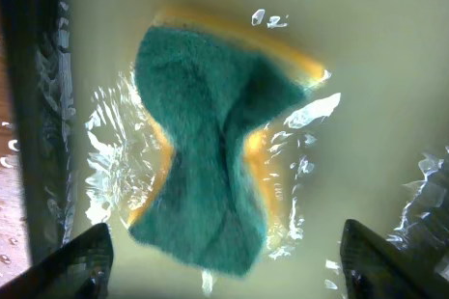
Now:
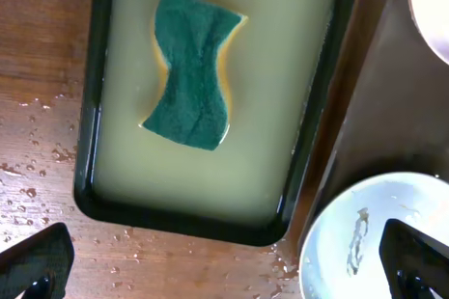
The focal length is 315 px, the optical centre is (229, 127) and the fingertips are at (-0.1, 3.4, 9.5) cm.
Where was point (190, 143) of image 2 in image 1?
[205, 264]
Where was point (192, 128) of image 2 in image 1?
[208, 245]
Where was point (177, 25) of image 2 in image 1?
[179, 93]
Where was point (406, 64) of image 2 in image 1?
out of view
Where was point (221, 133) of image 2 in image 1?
[255, 253]
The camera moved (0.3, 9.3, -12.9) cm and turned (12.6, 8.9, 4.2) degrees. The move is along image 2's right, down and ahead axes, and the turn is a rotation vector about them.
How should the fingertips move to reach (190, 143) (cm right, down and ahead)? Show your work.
In image 1: (205, 264)
Lens distortion: small
Without the rotation = (205, 264) rotated by (-12.6, -8.9, -4.2) degrees = (162, 365)
Parallax in y = 365 − 143 = 222 px
Pixels from centre = 365 − 127 = 238 px
Depth = (focal length × move down − pixels from centre × move ahead) ÷ parallax = (315 × 9.3 − 238 × (-12.9)) ÷ 222 = (2929.5 − (-3070.2)) ÷ 222 = 5999.7 ÷ 222 = 27.0 cm
Right of the camera = (x − centre x) × depth ÷ focal length = (190 − 229) × 27.0 ÷ 315 = -3.3 cm
Down from the camera = (y − centre y) × depth ÷ focal length = (143 − 127) × 27.0 ÷ 315 = 1.4 cm
From the fingertips = (right, down, depth) − fingertips = (-3.3, 1.4, 27.0) − (-0.1, 3.4, 9.5) = (-3.2, -2.0, 17.5) cm
Would closing now pinch that exact spot? no
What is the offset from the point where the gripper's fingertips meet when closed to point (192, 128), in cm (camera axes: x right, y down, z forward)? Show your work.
In image 1: (208, 245)
Lens distortion: small
Without the rotation = (208, 245) rotated by (-12.6, -8.9, -4.2) degrees = (165, 340)
Parallax in y = 340 − 128 = 212 px
Pixels from centre = 340 − 127 = 213 px
Depth = (focal length × move down − pixels from centre × move ahead) ÷ parallax = (315 × 9.3 − 213 × (-12.9)) ÷ 212 = (2929.5 − (-2747.7)) ÷ 212 = 5677.2 ÷ 212 = 26.8 cm
Right of the camera = (x − centre x) × depth ÷ focal length = (192 − 229) × 26.8 ÷ 315 = -3.1 cm
Down from the camera = (y − centre y) × depth ÷ focal length = (128 − 127) × 26.8 ÷ 315 = 0.1 cm
From the fingertips = (right, down, depth) − fingertips = (-3.1, 0.1, 26.8) − (-0.1, 3.4, 9.5) = (-3.0, -3.3, 17.3) cm
Would closing now pinch that exact spot? no
